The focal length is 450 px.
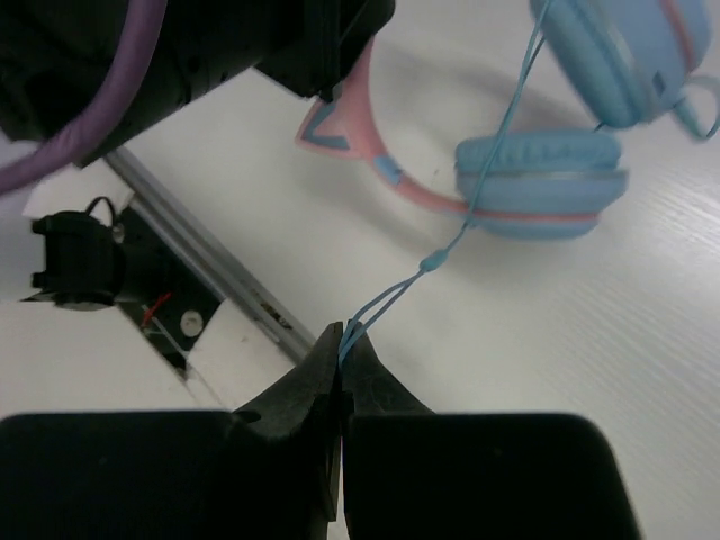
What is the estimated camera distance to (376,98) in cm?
41.2

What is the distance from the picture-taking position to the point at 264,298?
45.1 centimetres

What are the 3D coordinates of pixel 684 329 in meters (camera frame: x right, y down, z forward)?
(0.217, 0.038, 0.296)

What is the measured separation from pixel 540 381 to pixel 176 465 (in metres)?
0.34

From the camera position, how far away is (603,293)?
319 mm

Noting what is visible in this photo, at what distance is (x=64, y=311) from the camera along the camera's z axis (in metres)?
0.59

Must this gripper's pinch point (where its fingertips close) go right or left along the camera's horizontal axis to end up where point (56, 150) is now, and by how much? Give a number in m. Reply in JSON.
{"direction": "left", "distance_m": 0.092}

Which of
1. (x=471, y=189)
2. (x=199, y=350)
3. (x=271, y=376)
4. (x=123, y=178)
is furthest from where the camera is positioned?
(x=123, y=178)

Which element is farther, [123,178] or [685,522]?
[123,178]

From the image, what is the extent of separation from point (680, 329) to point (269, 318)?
342 mm

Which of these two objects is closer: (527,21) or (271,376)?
(527,21)

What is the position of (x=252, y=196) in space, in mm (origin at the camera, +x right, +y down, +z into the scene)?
(-115, -81, 467)

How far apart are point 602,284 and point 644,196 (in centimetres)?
6.8

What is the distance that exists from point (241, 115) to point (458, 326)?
32.4 cm

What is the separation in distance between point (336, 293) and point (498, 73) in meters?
0.23

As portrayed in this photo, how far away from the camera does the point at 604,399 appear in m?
0.31

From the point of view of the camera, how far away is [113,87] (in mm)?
132

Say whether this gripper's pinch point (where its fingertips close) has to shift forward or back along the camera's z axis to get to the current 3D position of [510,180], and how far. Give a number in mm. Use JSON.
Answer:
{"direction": "forward", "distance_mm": 71}

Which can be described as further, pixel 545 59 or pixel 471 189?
pixel 545 59

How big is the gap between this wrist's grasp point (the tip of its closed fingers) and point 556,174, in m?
0.13

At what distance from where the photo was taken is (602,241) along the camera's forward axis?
322 mm

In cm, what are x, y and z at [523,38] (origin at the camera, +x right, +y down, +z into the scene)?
(13.0, -19.0, 35.6)

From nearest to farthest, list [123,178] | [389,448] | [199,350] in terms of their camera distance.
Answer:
[389,448], [199,350], [123,178]

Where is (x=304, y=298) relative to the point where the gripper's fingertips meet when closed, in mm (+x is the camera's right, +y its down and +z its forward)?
(-51, 5, 281)

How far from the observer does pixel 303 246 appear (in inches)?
17.14

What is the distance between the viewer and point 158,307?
507 millimetres

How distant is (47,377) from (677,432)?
70.6 cm
